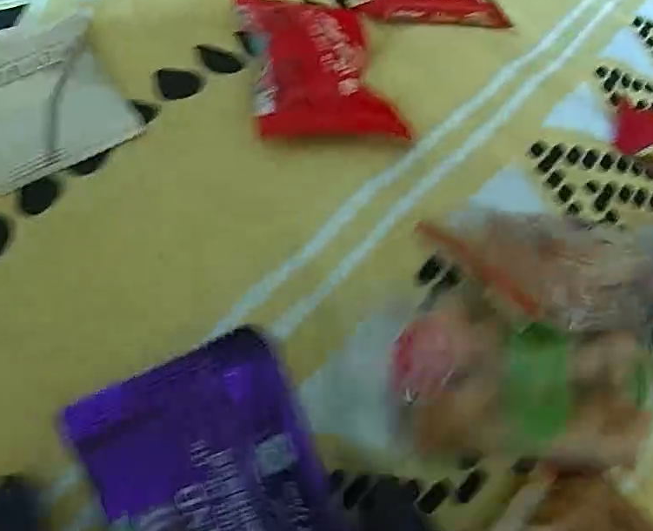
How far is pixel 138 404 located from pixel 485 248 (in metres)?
0.090

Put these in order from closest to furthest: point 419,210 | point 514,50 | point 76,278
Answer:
1. point 76,278
2. point 419,210
3. point 514,50

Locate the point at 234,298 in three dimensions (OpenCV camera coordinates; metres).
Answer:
(-0.021, 0.007, 0.118)

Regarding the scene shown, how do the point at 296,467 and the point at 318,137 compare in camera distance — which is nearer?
the point at 296,467

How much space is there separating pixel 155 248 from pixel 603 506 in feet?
0.396

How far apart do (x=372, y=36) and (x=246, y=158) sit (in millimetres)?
72

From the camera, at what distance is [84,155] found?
132mm

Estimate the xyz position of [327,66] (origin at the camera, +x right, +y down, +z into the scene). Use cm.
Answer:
(0.2, -5.9, 15.2)

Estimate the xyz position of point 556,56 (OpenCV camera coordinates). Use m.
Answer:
(0.095, -0.084, 0.187)

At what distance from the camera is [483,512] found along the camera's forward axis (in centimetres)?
10.3

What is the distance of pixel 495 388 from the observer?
10.9cm

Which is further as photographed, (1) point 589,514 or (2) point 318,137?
(2) point 318,137

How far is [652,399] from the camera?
0.119 metres

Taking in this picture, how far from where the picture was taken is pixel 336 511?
0.096 meters

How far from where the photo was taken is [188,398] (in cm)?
10.0

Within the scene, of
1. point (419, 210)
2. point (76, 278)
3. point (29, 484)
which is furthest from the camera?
point (419, 210)

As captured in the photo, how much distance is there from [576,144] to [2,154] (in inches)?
7.08

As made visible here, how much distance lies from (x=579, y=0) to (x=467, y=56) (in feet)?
0.335

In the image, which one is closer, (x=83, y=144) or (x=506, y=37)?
(x=83, y=144)

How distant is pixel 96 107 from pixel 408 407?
0.118 m

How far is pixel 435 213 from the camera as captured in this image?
13.7 centimetres

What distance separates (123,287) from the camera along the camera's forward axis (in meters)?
0.115

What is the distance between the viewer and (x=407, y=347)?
0.375 feet
